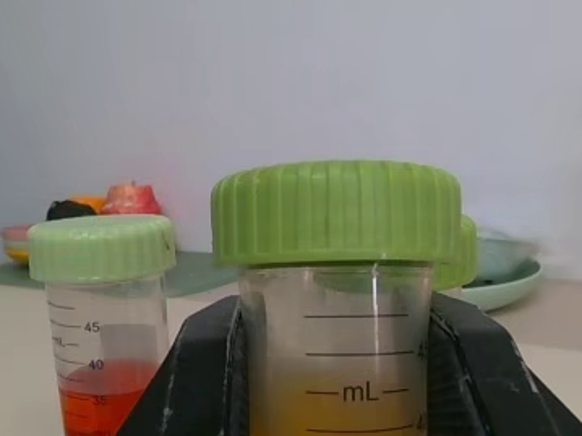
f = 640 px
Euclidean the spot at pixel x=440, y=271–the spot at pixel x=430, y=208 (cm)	2.8
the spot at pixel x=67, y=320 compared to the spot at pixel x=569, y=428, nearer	spot at pixel x=569, y=428
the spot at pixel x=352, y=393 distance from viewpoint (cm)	8.3
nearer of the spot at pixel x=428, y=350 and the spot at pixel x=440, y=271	spot at pixel x=428, y=350
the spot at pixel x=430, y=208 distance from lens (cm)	8.4
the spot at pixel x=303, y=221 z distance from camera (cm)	8.0
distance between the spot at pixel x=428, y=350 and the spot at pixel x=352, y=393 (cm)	1.3
